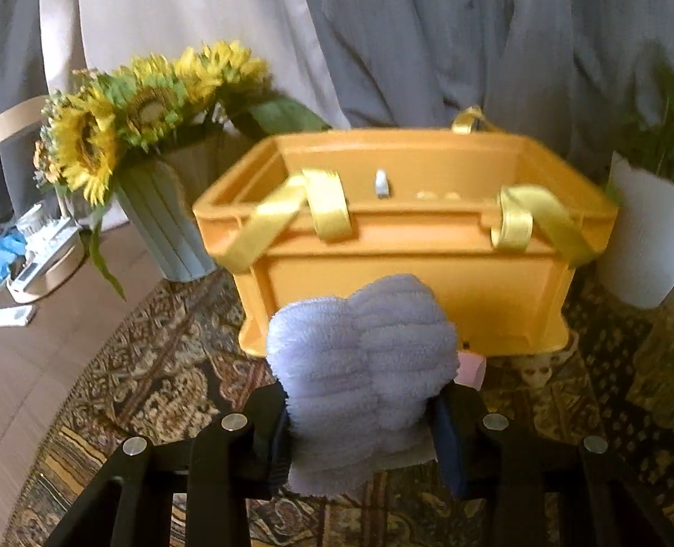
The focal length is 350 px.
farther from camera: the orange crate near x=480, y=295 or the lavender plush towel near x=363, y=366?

orange crate

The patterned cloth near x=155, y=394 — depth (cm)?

26.1

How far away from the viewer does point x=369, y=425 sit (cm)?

8.8

